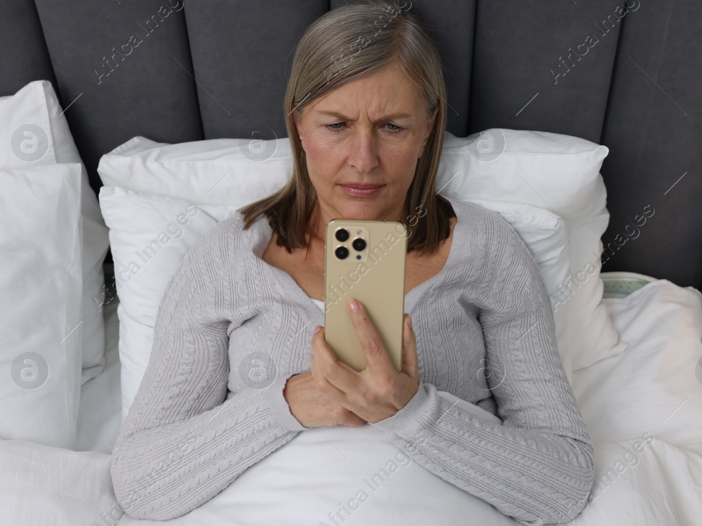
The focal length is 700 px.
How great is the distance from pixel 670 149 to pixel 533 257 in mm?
345

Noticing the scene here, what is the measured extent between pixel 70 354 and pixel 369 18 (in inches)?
29.6

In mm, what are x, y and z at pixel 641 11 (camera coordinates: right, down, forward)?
(497, -431, 1172)

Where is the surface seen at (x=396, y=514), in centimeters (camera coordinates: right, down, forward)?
(6, 32, 89)

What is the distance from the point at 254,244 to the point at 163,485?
377mm

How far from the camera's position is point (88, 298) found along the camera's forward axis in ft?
4.37

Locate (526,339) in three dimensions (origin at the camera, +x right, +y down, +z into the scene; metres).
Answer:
(0.27, 0.12, 1.07)

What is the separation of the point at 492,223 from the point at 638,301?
0.47 meters

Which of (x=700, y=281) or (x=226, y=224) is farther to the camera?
(x=700, y=281)

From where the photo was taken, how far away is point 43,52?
1.29m

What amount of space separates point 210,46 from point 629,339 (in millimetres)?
966

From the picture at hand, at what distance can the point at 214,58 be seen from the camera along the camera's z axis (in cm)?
124

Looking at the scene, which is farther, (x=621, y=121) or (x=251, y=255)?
(x=621, y=121)

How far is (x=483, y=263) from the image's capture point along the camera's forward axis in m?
1.10

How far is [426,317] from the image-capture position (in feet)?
3.50

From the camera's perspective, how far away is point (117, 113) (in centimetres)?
133

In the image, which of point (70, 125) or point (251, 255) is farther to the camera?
point (70, 125)

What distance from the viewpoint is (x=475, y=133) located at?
1.30m

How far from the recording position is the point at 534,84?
1.23 m

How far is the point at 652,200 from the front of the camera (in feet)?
4.42

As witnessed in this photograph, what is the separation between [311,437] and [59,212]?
0.62 meters
